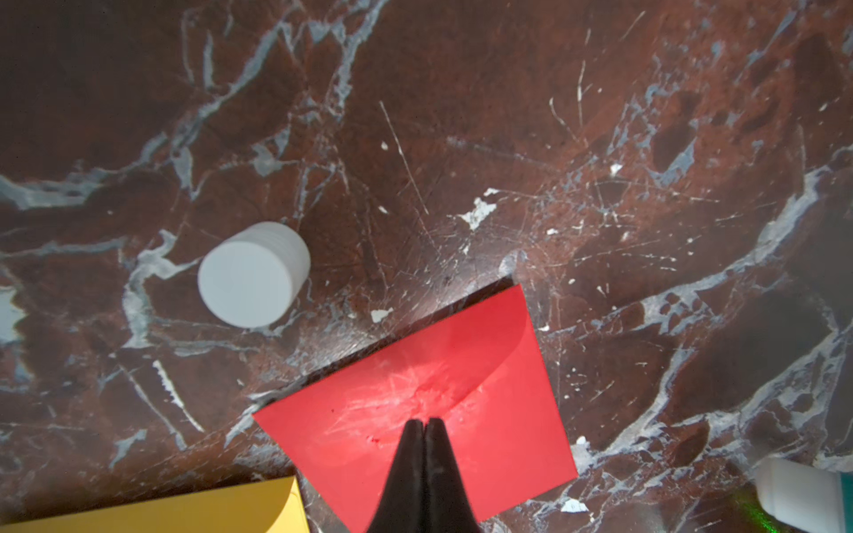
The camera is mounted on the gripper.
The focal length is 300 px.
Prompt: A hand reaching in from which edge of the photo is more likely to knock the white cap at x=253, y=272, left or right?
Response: left

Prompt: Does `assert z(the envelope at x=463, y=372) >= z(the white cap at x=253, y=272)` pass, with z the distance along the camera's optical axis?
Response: yes

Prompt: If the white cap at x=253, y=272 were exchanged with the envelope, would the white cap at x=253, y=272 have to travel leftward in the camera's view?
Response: no

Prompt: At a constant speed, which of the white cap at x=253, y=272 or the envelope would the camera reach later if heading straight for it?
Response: the envelope

